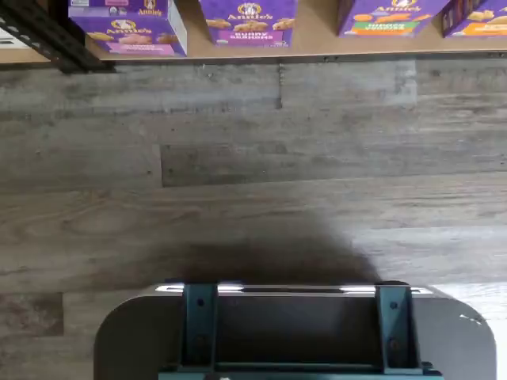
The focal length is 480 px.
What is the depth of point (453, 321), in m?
0.605
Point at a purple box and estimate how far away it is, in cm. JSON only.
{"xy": [263, 23], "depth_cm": 74.8}
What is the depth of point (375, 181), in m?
0.932
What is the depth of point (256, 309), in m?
0.601
